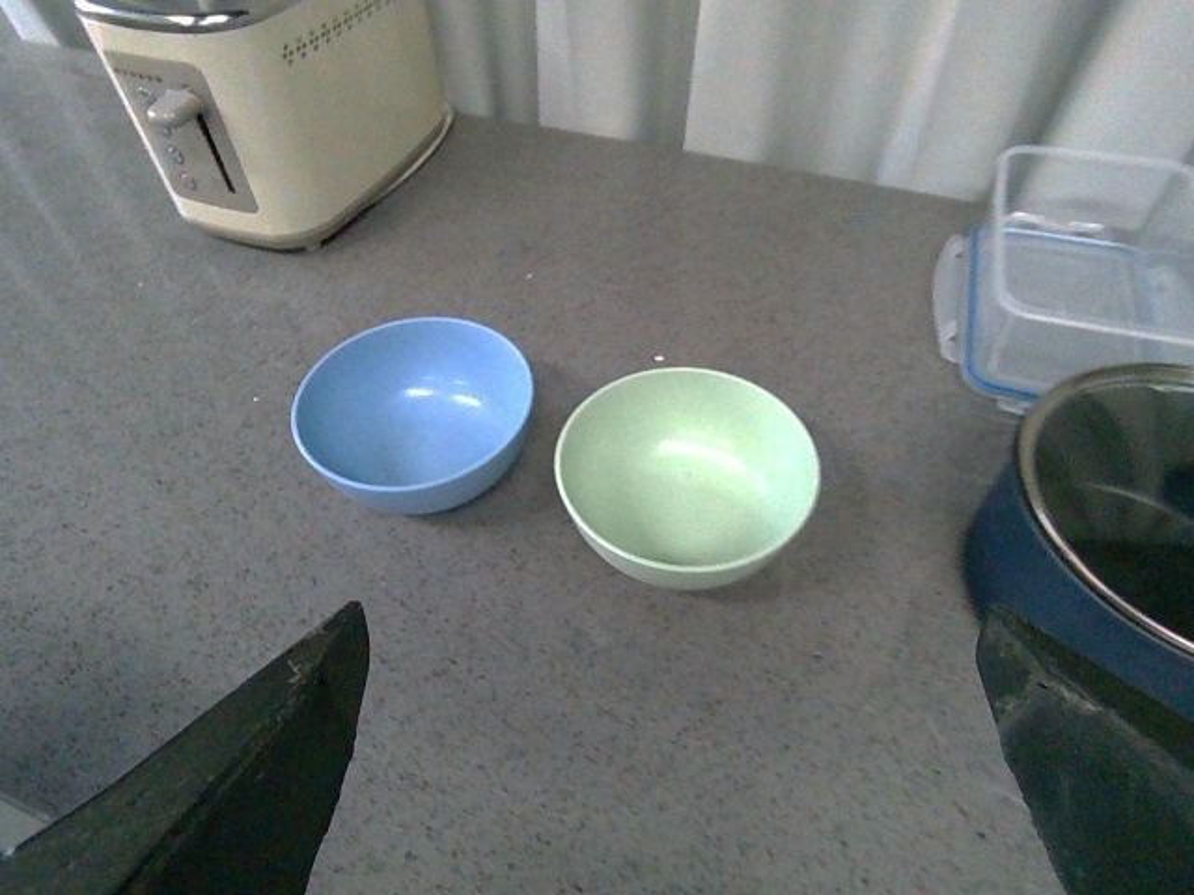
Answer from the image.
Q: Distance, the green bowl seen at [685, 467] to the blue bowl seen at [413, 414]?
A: approximately 17.2cm
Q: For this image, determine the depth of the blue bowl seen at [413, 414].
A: approximately 46.4cm
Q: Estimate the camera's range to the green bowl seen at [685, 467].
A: approximately 43.8cm
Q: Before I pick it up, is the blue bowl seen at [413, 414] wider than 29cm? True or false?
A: false
